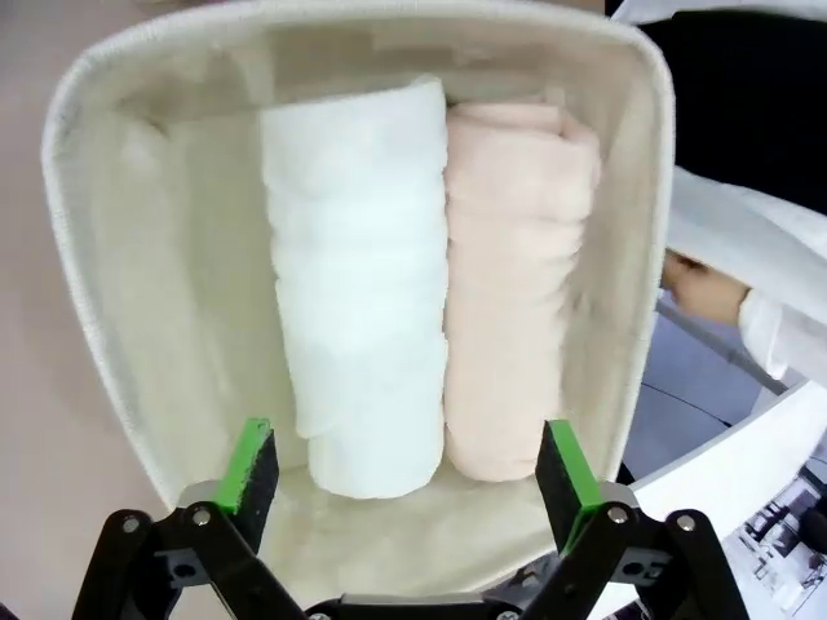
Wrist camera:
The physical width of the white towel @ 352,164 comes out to 72 millimeters.
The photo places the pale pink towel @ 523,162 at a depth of 179 millimeters.
